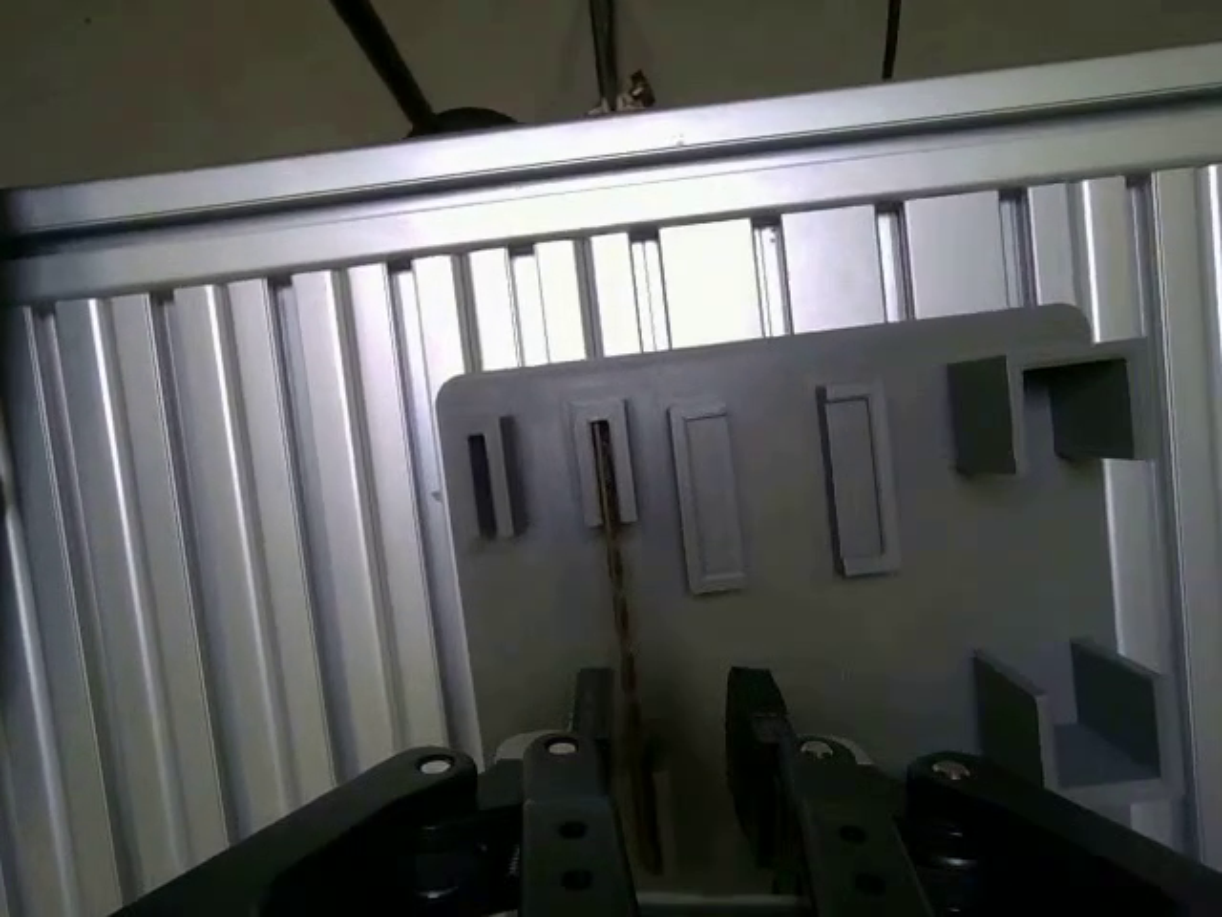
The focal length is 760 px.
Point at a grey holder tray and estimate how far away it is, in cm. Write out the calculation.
Position in the image: (863, 507)
Edge pixels: (468, 647), (1108, 569)
Apparent size = √((1108 − 468)² + (647 − 569)²) = 645 px
True size ≈ 20.7 cm
Distance from the camera = focal length × true size / apparent size = 760 × 20.7 / 645 = 24.4 cm
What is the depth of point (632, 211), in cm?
24.2
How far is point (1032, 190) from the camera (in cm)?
23.9
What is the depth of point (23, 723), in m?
0.254
